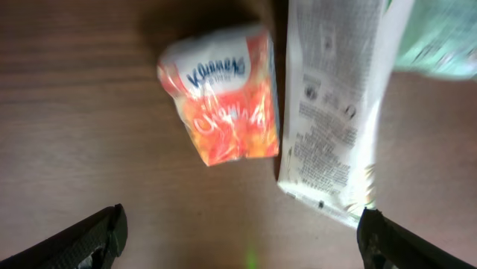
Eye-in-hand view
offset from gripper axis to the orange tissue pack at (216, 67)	1 cm left, 5 cm up
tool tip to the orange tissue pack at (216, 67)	7 cm
